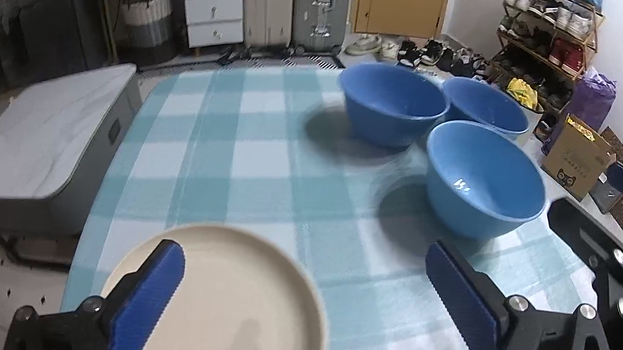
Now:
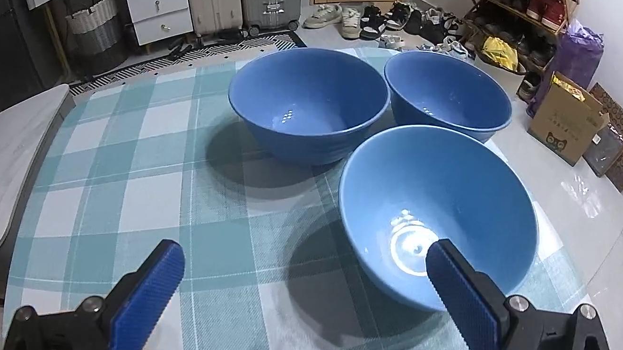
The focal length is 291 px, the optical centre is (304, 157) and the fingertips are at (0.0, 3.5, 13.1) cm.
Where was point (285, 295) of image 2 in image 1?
[378, 228]
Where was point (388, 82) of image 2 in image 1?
[446, 94]
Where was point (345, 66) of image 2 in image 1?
[410, 78]
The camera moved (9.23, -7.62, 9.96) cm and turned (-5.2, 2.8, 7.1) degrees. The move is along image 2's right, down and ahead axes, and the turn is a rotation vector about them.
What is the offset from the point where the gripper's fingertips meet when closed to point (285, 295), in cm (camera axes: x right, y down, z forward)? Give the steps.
Same point in image 1: (378, 228)
Lens distortion: too large to triangulate
Depth ≈ 23.0 cm
Right of the camera ≈ -1.6 cm
Down from the camera ≈ 11.9 cm
From the fingertips = (right, down, depth) - fingertips = (-1.6, 11.9, 23.0) - (0.0, 3.5, 13.1) = (-1.6, 8.4, 9.9) cm
Is that point where the fingertips would close? no
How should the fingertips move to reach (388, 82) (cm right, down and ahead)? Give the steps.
Same point in image 1: (446, 94)
Lens distortion: too large to triangulate
Depth ≈ 29.1 cm
Right of the camera ≈ 8.8 cm
Down from the camera ≈ -7.8 cm
From the fingertips = (right, down, depth) - fingertips = (8.8, -7.8, 29.1) - (0.0, 3.5, 13.1) = (8.8, -11.3, 16.0) cm
Is that point where the fingertips would close? no
